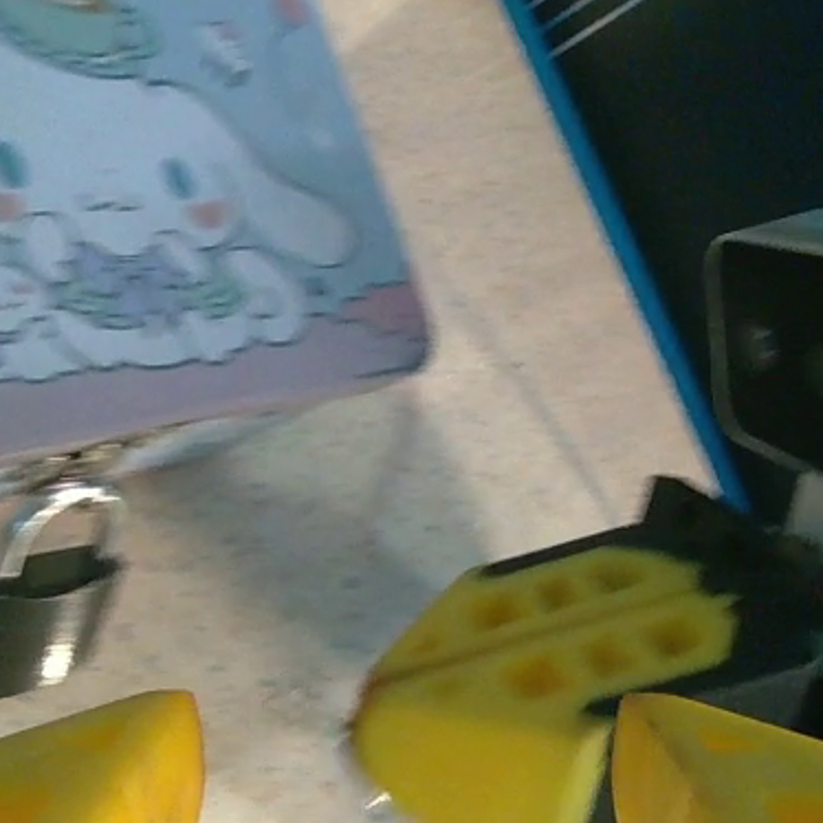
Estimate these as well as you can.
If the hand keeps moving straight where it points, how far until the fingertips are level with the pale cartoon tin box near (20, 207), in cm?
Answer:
6.7 centimeters.
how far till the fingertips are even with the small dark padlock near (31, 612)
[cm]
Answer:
6.1 centimeters.
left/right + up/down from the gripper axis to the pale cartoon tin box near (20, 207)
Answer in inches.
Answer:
2.4 inches left, then 1.7 inches up.
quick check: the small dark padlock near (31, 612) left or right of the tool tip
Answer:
Left.
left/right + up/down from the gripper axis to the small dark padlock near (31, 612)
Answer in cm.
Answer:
7.2 centimeters left, then 3.3 centimeters down.
